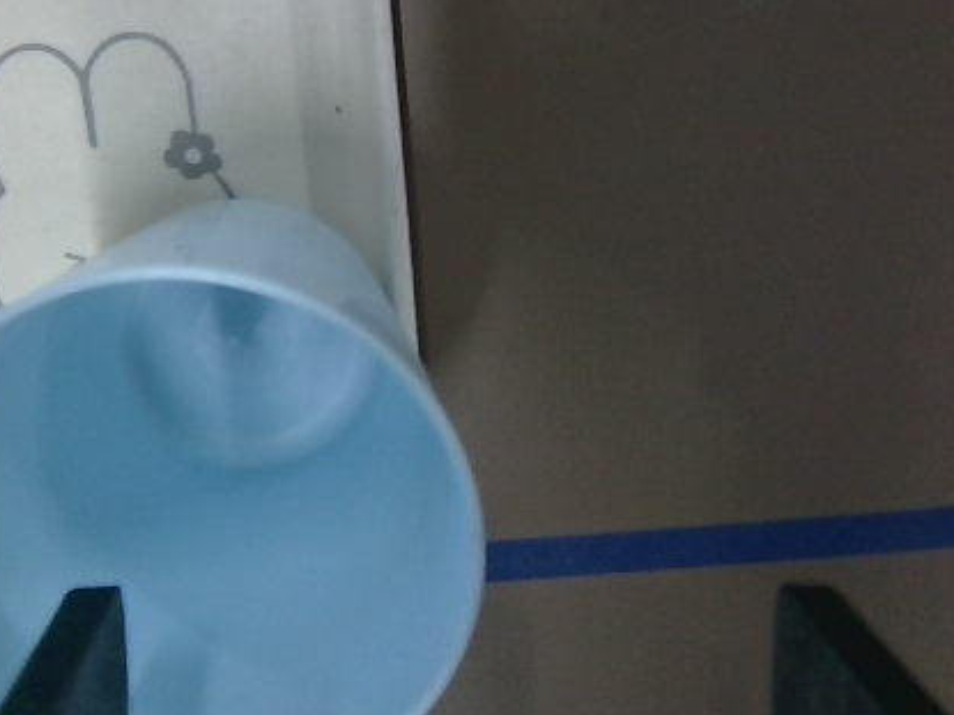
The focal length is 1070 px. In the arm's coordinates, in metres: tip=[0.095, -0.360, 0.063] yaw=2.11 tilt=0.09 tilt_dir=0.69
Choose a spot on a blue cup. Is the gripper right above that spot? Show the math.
Blue cup: at (201, 426)
Spot straight below the gripper: (435, 439)
Offset right in the image: about -0.048 m
Offset up in the image: about 0.006 m
Image right, in the arm's axes = (cos(yaw), sin(yaw)) = (cos(2.11), sin(2.11)) = (-0.513, 0.858)
Image up, in the arm's axes = (-sin(yaw), cos(yaw)) = (-0.858, -0.513)
Move = offset right * image right + offset up * image up = -0.048 * (-0.513, 0.858) + 0.006 * (-0.858, -0.513) = (0.019, -0.044) m
Goal = tip + move = (0.095, -0.360) + (0.019, -0.044) = (0.114, -0.404) m
Distance to move = sqrt(0.019^2 + (-0.044)^2) = 0.048 m
Lined up (within 0.02 m)? 0.048 >= 0.02, so no
